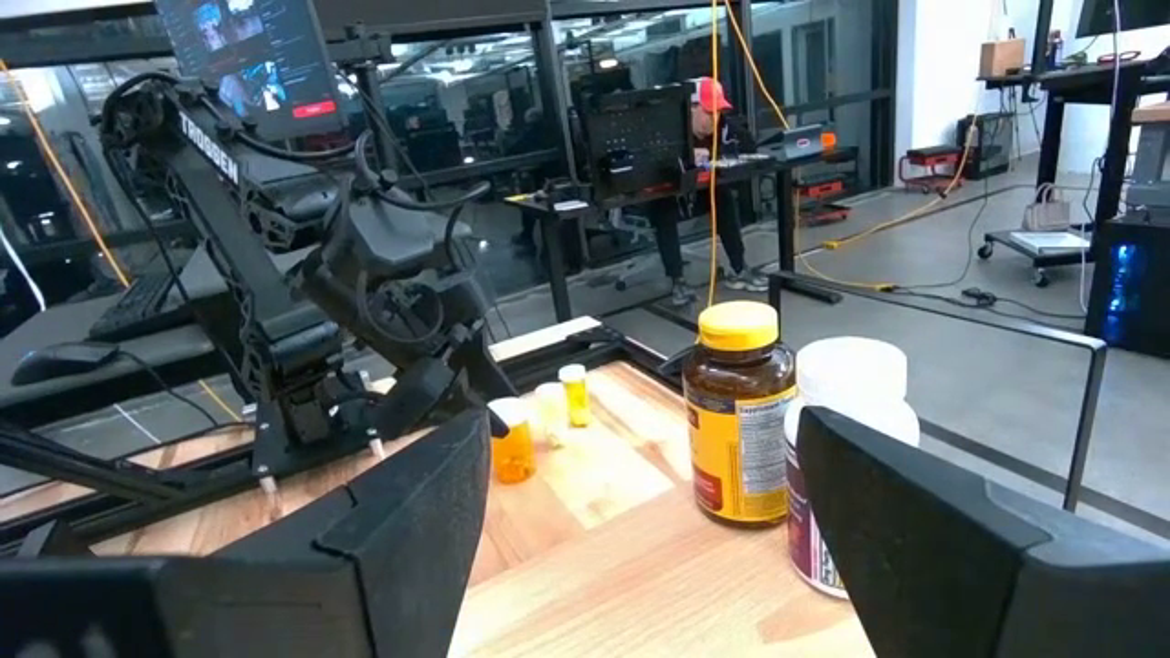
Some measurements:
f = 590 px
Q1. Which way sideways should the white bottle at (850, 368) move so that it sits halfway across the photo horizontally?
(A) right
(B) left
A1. B

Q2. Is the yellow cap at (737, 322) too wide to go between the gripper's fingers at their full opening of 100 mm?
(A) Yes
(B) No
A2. B

